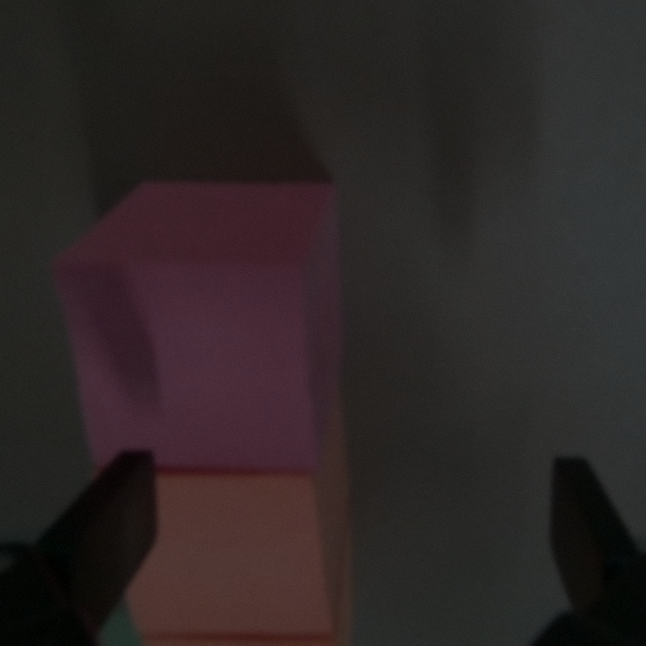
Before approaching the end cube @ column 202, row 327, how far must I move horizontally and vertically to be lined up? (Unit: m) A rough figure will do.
left: 0.04, then up: 0.04
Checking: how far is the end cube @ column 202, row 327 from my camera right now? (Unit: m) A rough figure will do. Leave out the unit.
0.16
